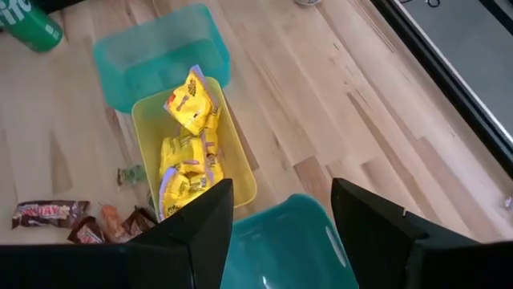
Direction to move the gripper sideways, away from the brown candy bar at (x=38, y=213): right.
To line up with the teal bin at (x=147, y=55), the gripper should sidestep left.
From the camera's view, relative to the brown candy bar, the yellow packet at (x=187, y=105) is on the right.
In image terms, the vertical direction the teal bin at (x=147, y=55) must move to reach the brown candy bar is down.
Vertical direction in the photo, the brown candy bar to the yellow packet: up.
